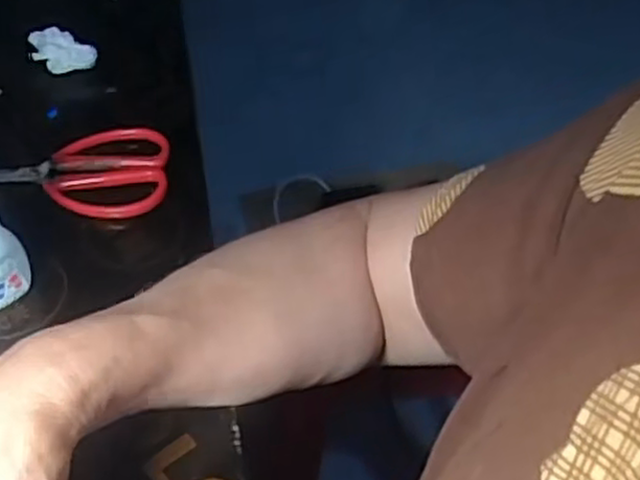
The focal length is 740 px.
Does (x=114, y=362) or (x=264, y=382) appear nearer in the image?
(x=114, y=362)

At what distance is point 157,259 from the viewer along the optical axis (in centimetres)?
42.4

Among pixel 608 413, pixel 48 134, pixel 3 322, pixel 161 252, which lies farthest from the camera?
pixel 48 134

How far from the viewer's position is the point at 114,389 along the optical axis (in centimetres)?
28.7

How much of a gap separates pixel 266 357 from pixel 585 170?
0.15m

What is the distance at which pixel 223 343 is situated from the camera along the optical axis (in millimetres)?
326

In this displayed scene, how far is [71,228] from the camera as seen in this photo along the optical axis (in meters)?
0.43

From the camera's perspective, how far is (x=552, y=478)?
9.92 inches

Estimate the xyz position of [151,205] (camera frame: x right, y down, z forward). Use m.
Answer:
(-0.103, -0.021, 0.443)

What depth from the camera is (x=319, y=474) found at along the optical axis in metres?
1.00

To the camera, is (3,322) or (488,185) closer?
(488,185)

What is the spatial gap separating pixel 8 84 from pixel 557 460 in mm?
454

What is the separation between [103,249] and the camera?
16.91 inches

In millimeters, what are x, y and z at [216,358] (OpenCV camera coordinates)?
(-45, 51, 323)

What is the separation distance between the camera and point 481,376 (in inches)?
12.95

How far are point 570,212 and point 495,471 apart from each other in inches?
3.90

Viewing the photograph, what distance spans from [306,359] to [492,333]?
87 millimetres

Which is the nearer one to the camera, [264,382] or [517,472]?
[517,472]

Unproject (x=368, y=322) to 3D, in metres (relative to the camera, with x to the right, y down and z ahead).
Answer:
(0.023, 0.040, 0.378)

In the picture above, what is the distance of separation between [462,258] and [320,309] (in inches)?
2.78

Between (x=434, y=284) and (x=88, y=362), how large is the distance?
6.32 inches

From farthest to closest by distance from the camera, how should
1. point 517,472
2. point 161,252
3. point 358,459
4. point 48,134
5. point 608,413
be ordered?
point 358,459 → point 48,134 → point 161,252 → point 517,472 → point 608,413

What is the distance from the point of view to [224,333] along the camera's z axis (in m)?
0.33
